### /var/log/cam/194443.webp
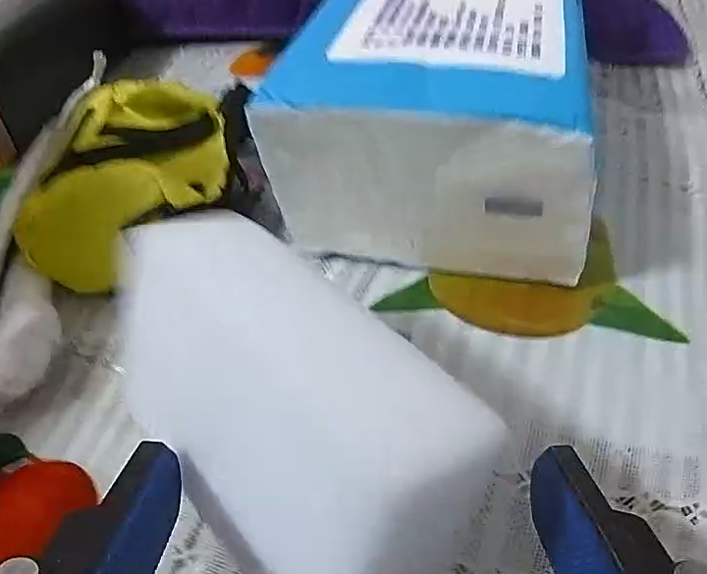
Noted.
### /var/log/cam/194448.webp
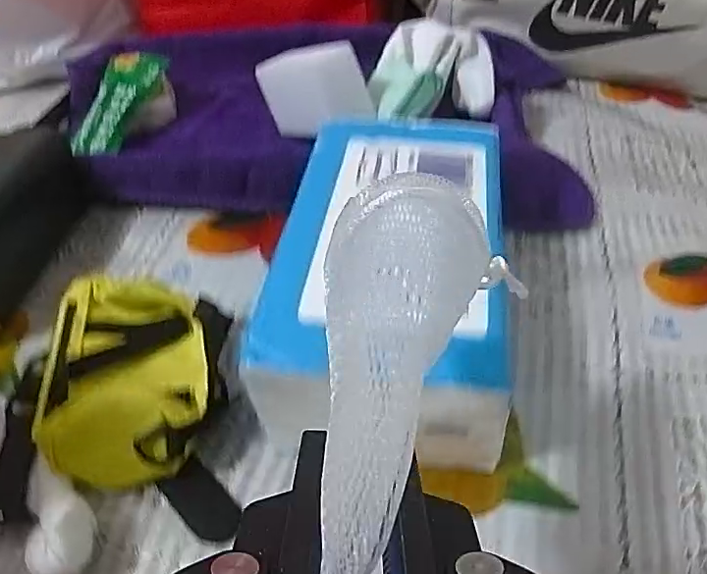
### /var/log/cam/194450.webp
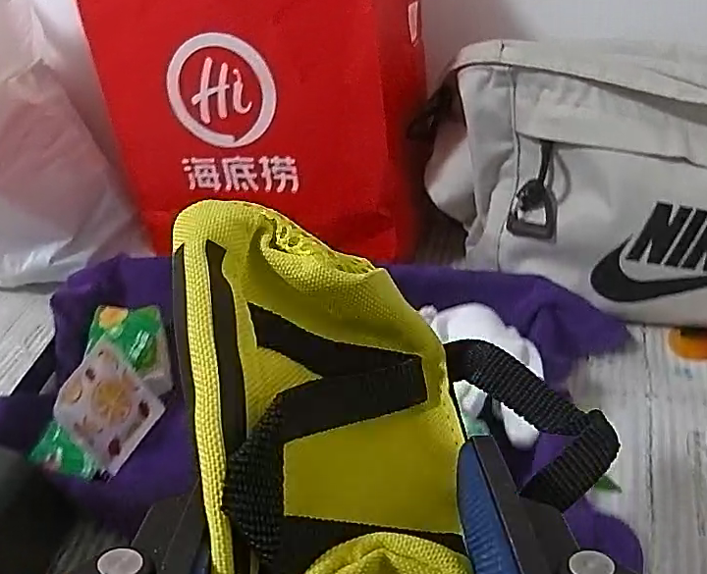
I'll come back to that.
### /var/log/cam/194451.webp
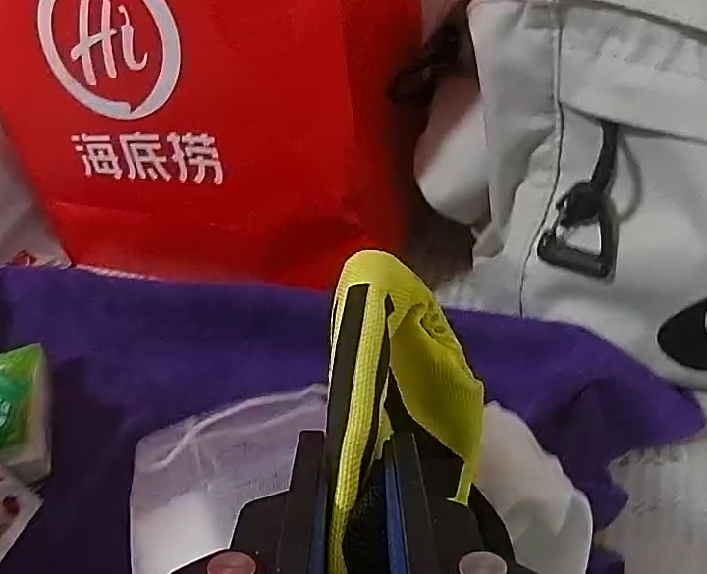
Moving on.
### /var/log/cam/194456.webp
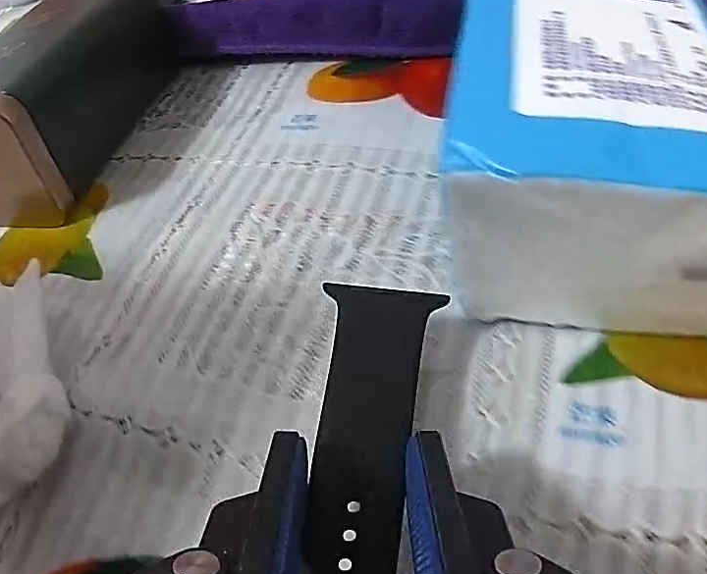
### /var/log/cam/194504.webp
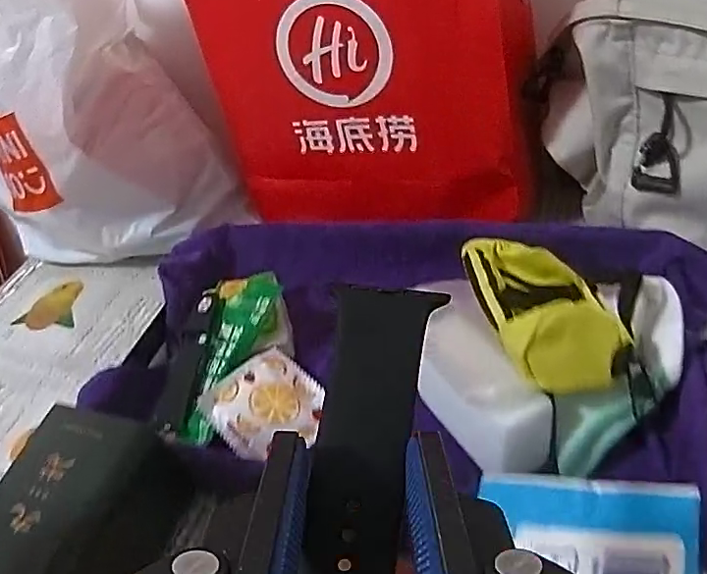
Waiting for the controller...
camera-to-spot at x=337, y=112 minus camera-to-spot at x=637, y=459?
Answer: 6.0 in behind.
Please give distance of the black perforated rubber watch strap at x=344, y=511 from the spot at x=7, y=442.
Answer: Around 14.3 in.
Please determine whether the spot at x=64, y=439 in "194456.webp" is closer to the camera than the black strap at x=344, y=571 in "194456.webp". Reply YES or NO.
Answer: NO
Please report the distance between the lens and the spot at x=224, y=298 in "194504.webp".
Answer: 14.9 in.
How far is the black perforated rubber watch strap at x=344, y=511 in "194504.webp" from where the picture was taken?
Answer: About 4.7 in.
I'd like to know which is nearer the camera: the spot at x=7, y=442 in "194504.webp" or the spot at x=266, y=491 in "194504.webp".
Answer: That's the spot at x=266, y=491 in "194504.webp".
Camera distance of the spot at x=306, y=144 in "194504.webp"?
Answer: That's 17.5 in.
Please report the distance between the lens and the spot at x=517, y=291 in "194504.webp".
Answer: 11.1 in.
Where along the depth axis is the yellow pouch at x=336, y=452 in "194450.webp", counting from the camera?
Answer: That's 4.5 in.
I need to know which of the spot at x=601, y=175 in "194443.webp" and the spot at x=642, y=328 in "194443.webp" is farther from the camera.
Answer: The spot at x=601, y=175 in "194443.webp" is further.
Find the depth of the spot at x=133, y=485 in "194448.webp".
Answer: Roughly 8.4 in.
